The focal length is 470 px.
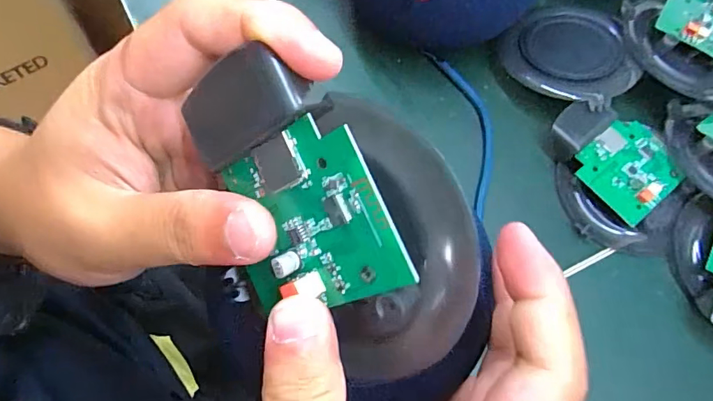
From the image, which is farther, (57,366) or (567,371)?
(57,366)

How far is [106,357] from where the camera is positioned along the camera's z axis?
32.0 cm

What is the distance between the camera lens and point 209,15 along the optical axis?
0.13 metres

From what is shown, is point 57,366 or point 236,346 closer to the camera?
point 57,366

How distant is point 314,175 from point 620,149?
0.25 metres

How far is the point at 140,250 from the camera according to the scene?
14.7cm

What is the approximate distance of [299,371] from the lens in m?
0.13

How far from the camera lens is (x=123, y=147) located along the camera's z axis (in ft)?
0.52

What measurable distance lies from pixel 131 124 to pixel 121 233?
3.8 centimetres

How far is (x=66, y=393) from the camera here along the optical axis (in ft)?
0.87

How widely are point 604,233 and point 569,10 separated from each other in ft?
0.54

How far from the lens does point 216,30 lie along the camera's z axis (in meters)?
0.13

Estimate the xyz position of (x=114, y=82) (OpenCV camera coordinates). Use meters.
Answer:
(-0.077, -0.038, 0.145)

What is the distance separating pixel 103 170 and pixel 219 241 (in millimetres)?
53

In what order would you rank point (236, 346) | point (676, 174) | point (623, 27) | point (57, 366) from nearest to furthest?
1. point (57, 366)
2. point (676, 174)
3. point (623, 27)
4. point (236, 346)

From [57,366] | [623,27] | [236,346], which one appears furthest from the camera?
[236,346]

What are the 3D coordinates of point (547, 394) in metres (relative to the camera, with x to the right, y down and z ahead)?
(0.051, 0.052, 0.130)

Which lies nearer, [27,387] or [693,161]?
[27,387]

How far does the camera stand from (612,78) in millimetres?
320

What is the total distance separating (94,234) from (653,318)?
30.0cm

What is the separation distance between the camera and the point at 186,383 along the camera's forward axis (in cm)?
37.6

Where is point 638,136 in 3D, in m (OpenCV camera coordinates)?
(0.177, -0.040, 0.317)

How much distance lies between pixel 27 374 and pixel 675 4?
1.513ft
